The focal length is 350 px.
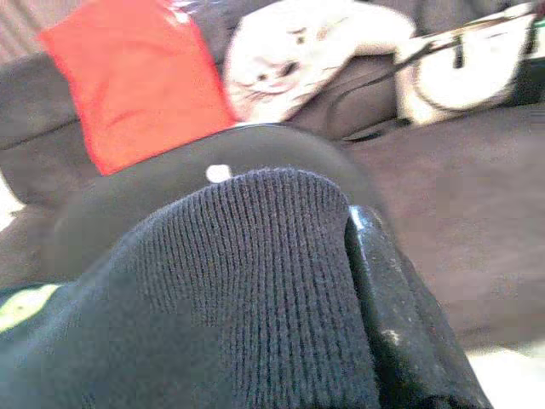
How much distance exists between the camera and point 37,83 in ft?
3.208

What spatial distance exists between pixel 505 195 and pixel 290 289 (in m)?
0.671

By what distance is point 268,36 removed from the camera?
0.797m

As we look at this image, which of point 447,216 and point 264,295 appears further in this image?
point 447,216

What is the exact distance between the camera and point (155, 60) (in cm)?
87.2

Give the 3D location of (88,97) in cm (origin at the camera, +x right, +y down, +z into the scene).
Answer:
(-47.8, -26.8, 88.6)

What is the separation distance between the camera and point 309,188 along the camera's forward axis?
0.073m

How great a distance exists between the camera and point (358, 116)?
35.30 inches

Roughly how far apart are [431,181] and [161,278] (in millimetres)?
690

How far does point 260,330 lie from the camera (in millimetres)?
61

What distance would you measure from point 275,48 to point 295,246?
81.9cm

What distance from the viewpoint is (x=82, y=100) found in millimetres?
894

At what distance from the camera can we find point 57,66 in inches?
37.66

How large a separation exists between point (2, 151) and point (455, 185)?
1.253 m

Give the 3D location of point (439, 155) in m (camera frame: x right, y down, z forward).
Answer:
(0.343, -0.096, 0.716)

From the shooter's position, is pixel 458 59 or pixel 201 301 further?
pixel 458 59

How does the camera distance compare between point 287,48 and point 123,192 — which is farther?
point 287,48

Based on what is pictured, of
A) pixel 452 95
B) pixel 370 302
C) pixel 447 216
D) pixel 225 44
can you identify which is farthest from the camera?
pixel 225 44

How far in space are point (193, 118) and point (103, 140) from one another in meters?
0.237

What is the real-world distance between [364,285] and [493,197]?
2.154 feet

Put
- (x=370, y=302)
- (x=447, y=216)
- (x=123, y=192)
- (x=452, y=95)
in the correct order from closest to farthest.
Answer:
1. (x=370, y=302)
2. (x=123, y=192)
3. (x=447, y=216)
4. (x=452, y=95)

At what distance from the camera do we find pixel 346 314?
5.9cm

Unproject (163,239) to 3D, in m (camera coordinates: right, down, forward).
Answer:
(-0.024, 0.008, 0.076)
